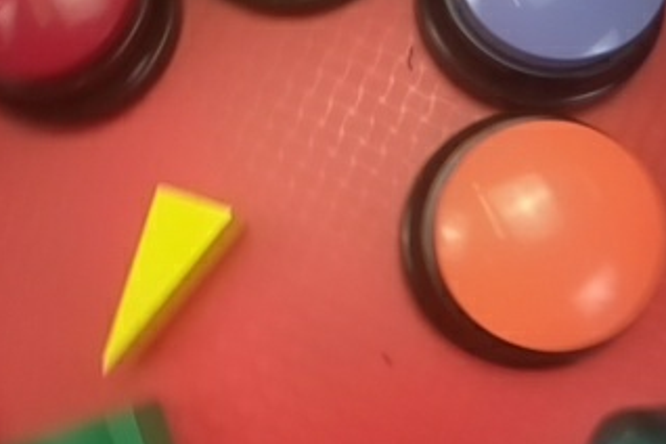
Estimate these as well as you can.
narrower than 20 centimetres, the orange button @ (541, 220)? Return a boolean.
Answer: true
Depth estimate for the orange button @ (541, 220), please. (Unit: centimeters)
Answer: 20.8 centimetres
